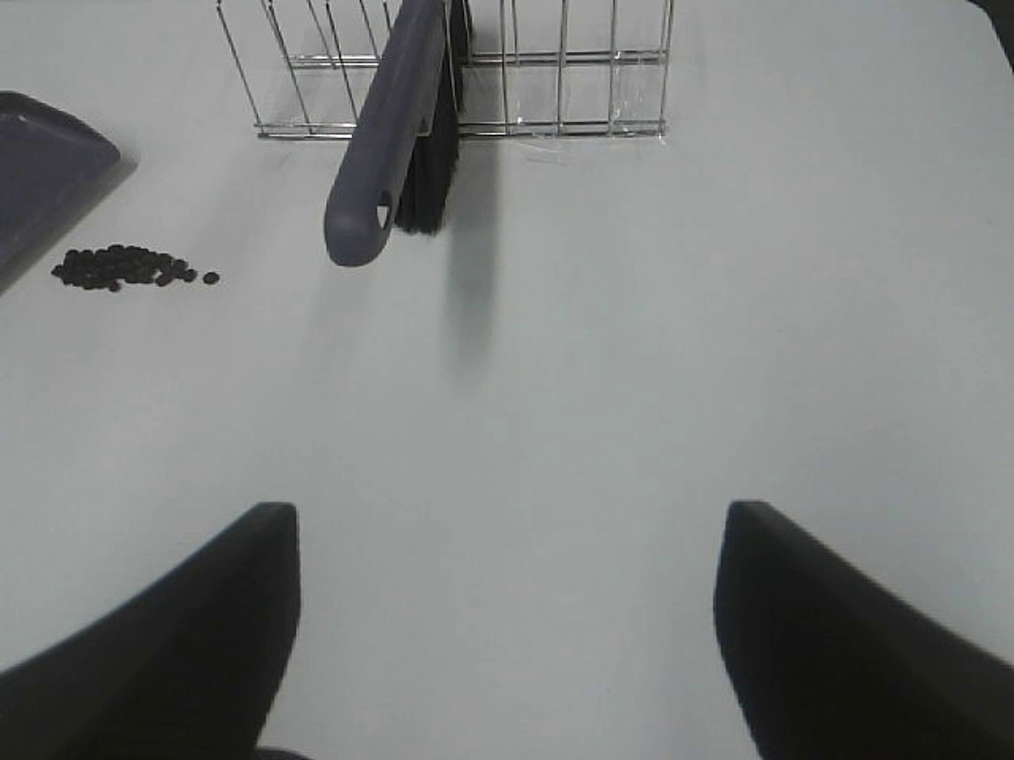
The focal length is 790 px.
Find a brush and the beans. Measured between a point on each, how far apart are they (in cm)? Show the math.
Brush: pixel (388, 144), depth ≈ 38.2 cm
Beans: pixel (129, 268), depth ≈ 52.2 cm
Gap across the image ≈ 19.5 cm
Depth gap = 52.2 − 38.2 = 14.0 cm
Straight-line distance = √(gap across the image² + depth gap²) = √(19.5² + 14.0²) = 24.0 cm
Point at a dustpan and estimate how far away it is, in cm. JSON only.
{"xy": [40, 167], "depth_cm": 57.7}
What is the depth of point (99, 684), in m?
0.070
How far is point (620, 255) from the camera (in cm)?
51.1
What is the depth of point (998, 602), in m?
0.386
